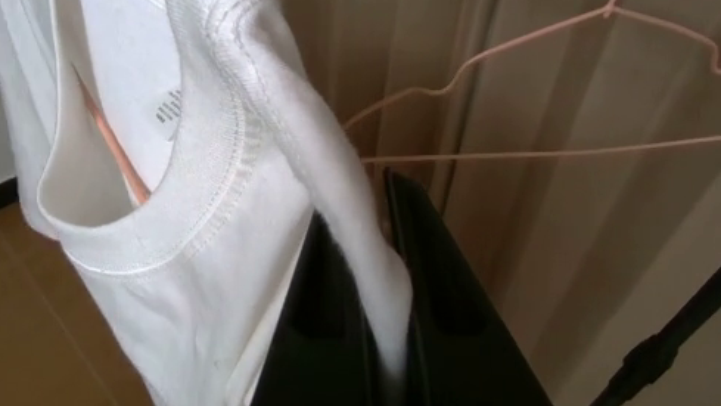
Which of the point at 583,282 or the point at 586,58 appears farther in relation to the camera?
the point at 583,282

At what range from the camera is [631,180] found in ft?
2.676

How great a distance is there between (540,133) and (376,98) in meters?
0.410

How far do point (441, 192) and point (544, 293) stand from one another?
0.325m

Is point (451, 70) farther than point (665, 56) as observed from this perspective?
Yes

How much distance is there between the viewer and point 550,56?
0.806 meters

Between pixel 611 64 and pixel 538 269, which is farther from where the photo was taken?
pixel 538 269

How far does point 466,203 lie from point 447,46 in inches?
14.04

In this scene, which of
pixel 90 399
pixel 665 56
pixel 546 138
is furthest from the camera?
pixel 90 399

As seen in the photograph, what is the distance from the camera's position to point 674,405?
991mm

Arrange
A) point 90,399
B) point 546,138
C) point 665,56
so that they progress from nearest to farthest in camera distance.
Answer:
point 665,56, point 546,138, point 90,399

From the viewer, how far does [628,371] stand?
0.487m

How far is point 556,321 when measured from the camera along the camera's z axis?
110.7 cm

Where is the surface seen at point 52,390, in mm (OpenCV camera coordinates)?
(-775, 472, 1132)

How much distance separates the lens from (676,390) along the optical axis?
0.972m

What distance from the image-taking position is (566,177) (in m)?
0.899

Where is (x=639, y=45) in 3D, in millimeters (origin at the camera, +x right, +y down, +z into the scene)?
(405, -229, 706)

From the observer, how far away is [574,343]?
1103 mm

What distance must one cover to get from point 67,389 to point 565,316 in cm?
122.4

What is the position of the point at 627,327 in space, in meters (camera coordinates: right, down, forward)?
(0.539, 0.251, 0.973)

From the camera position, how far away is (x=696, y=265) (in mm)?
811

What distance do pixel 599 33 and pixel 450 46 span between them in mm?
278

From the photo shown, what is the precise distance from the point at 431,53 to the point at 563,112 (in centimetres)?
28.8
